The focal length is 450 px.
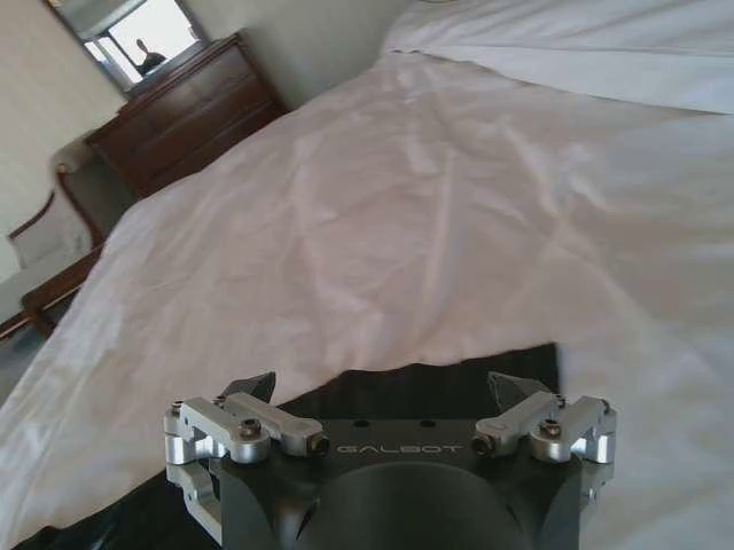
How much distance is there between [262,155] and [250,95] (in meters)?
1.803

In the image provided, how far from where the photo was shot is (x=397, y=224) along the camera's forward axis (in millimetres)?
574

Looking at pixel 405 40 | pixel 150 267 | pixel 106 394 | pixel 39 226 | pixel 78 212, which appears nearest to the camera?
pixel 106 394

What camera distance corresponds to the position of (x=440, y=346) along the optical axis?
384 millimetres

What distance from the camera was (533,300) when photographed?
363mm

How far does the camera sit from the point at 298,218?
2.401 feet

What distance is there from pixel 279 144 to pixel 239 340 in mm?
727

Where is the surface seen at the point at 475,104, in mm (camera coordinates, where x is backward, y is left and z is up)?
(-728, -183, 281)

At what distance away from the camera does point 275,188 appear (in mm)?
898

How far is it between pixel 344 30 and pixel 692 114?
3043mm

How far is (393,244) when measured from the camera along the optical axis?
546 millimetres

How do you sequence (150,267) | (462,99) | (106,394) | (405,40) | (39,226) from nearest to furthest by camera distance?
1. (106,394)
2. (462,99)
3. (150,267)
4. (405,40)
5. (39,226)

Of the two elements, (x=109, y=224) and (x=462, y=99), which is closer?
(x=462, y=99)

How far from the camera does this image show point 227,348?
0.555 metres

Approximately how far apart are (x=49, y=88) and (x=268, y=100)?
1462 millimetres

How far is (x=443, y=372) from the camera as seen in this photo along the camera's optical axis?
35.1cm

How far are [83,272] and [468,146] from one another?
1505 millimetres

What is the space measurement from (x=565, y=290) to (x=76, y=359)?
79.9cm

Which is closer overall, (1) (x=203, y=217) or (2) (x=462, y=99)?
(2) (x=462, y=99)

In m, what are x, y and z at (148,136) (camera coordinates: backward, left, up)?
(-2.726, 1.305, 0.860)

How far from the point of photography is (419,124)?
0.769 metres

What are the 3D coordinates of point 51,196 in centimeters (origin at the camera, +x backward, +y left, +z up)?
(-321.0, 224.4, 58.5)

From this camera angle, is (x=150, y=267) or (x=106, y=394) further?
(x=150, y=267)
